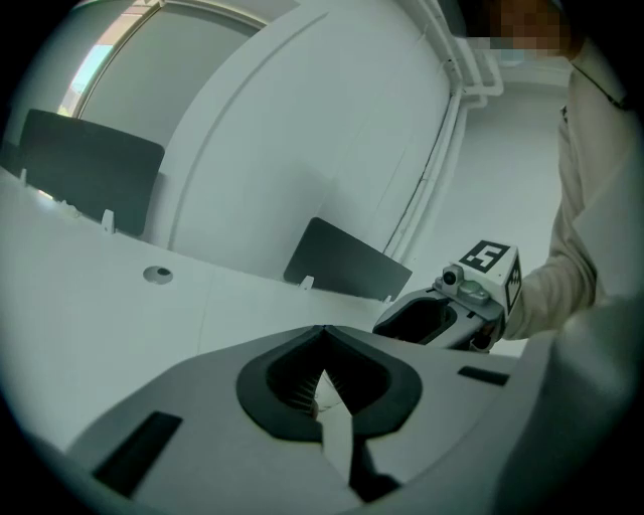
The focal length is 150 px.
In the real scene, the spot at x=356, y=263 and the spot at x=358, y=177 are separated by 36.9 cm, point to point.
The distance from the camera to the spot at x=302, y=274 comes out to 51.0 cm.
Seen from the camera, the spot at x=356, y=263 lies at a depth of 59.3 cm.
The depth of the spot at x=290, y=270 is 48.8 cm.
The camera is separated from the spot at x=253, y=230 by 47.9 cm.
